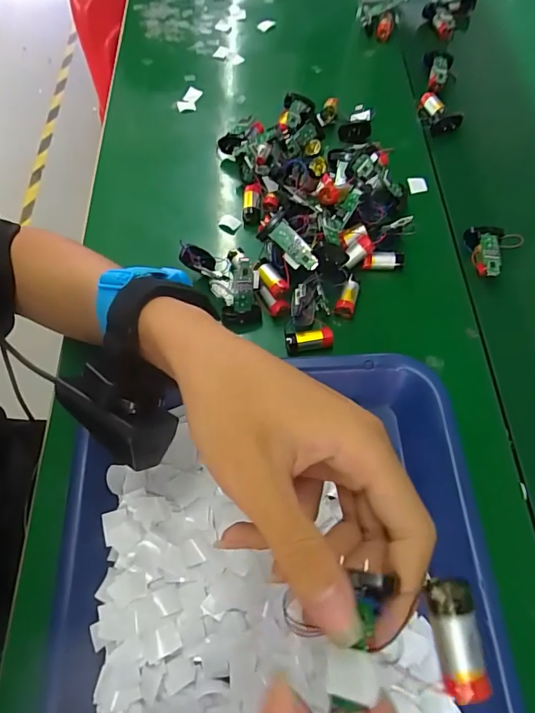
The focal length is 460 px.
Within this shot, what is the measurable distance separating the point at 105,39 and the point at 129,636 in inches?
58.17

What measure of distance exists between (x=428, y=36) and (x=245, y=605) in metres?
0.683

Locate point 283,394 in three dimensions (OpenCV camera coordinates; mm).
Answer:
(6, 15, 184)

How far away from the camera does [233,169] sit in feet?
1.544

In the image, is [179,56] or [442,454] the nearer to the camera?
[442,454]

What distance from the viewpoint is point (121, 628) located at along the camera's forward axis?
27.0cm

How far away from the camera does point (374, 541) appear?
189mm

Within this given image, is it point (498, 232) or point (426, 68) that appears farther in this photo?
point (426, 68)

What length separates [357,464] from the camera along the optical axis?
17.4cm

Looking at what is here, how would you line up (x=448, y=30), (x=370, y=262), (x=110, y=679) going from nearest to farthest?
(x=110, y=679)
(x=370, y=262)
(x=448, y=30)

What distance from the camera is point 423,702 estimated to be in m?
0.257

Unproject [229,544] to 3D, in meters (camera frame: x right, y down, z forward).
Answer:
(-0.017, 0.083, 0.202)

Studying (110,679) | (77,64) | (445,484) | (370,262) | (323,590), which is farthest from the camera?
(77,64)

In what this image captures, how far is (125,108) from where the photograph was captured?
0.506 m

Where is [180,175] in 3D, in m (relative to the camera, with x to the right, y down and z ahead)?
(-0.092, -0.191, 0.484)

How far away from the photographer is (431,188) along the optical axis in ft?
1.480

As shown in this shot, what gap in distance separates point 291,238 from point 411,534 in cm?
24.5

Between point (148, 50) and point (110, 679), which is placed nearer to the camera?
point (110, 679)

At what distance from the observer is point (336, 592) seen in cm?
15.7

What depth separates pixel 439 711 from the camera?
0.845ft

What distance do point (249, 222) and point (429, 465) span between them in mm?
261

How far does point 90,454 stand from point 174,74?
45.5 centimetres

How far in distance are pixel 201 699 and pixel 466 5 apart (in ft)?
2.498
